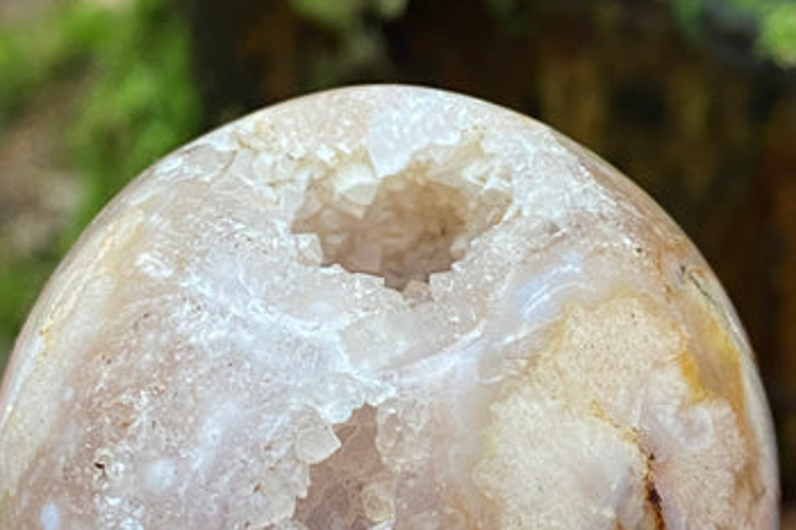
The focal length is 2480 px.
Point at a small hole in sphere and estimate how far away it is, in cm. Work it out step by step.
Position in the image: (390, 228)
Edges: (292, 228), (487, 221)
Size in the image = sqrt((487 - 292)^2 + (228 - 221)^2) = 195 px
True size ≈ 1.3 cm
Distance = focal length * true size / size in the image = 2480 * 1.3 / 195 = 16.5 cm
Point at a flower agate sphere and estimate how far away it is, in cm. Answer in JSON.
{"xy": [385, 497], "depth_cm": 15.0}
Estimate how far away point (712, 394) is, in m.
0.158
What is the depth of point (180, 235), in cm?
15.8
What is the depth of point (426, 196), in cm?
16.1
